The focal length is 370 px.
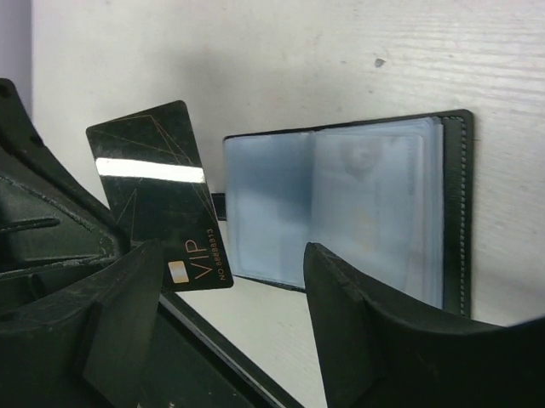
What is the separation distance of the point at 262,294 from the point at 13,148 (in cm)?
18.0

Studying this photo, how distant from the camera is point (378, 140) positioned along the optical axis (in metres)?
0.19

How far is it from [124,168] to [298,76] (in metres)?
0.12

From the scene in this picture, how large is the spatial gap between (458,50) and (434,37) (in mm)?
13

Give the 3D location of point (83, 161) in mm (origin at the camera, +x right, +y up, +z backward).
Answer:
(-234, 53, -438)

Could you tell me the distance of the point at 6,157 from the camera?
0.17m

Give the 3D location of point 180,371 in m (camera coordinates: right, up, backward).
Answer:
(-0.087, -0.159, -0.342)

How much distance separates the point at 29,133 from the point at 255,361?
21.8 centimetres

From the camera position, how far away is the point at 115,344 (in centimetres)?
8.6

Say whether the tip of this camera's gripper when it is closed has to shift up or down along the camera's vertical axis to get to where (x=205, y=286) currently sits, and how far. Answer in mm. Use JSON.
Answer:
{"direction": "down", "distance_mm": 20}

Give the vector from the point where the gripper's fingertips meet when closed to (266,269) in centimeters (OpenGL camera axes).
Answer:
(1.2, -2.5, -10.0)

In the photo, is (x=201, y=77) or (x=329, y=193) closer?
(x=329, y=193)

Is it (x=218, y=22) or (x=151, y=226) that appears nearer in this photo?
(x=151, y=226)

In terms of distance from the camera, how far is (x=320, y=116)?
219 millimetres

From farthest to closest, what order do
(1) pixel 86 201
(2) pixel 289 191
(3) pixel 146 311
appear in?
(2) pixel 289 191 → (1) pixel 86 201 → (3) pixel 146 311

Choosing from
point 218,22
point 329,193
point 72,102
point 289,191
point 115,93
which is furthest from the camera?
point 72,102

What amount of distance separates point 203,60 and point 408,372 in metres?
0.27

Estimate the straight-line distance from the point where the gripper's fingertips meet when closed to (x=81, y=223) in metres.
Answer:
0.08

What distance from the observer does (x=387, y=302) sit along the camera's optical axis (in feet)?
0.28

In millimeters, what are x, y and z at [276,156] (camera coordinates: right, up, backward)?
(2, 30, -233)

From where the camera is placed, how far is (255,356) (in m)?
0.28

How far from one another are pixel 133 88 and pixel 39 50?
265 millimetres

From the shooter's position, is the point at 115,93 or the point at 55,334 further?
the point at 115,93

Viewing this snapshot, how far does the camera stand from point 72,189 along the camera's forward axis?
0.18m

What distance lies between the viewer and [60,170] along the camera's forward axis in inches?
7.23

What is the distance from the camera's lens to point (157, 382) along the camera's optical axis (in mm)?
370

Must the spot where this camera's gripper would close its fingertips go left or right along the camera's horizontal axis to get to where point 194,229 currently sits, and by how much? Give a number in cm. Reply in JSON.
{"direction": "left", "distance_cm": 1.9}
